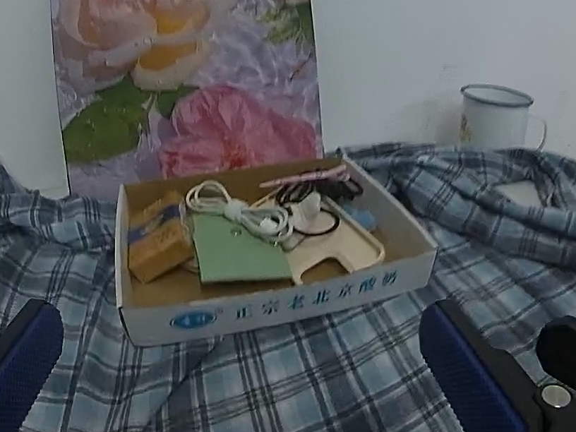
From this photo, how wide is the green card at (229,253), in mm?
approx. 64mm

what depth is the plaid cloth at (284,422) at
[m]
approx. 0.224m

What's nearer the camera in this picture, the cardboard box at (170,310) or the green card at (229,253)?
the cardboard box

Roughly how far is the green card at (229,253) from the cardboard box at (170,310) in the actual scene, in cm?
approx. 8.1cm

